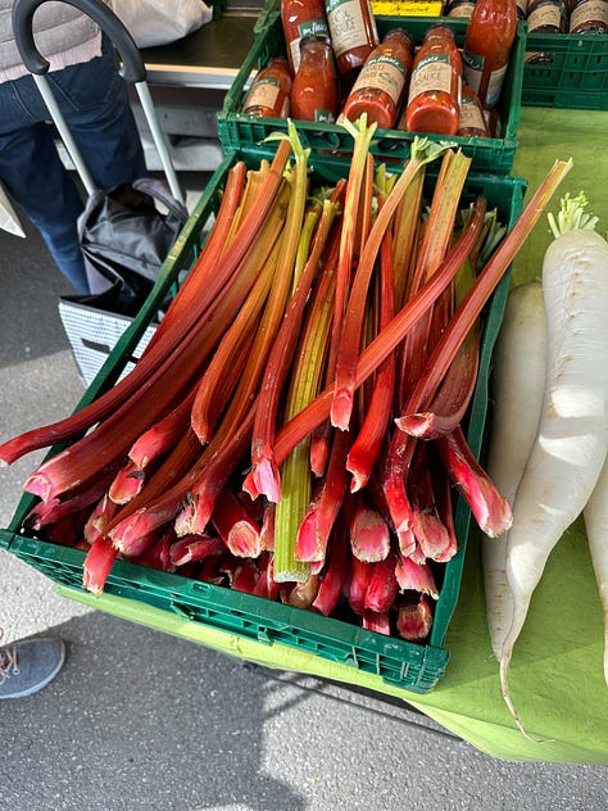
Which is closer to where the photo was taken from, the red rhubarb stalk near (146,394) or the black bag near (127,243)?
the red rhubarb stalk

Is distance camera to the green plastic crate near (384,139) smaller than 1600 mm? Reply YES or NO.
YES

Quick one: the sauce bottle near (435,85) or the spot at pixel (377,538), which is farther out from the camera?
the sauce bottle near (435,85)

Given the spot at pixel (113,272) and the green rhubarb stalk near (300,452), return the one farther from the camera.
the spot at pixel (113,272)

Of the white daikon radish near (512,433) and the spot at pixel (266,684), which has the smaller depth?
the white daikon radish near (512,433)

For this image, determine the depth of the spot at pixel (531,258).
1172 mm

Distance between the white daikon radish near (512,433) and the green rhubarb stalk near (300,452) please
260 mm

Please compute the straight-line distance between the sauce bottle near (435,85) and the red rhubarb stalk near (146,394).
549 mm

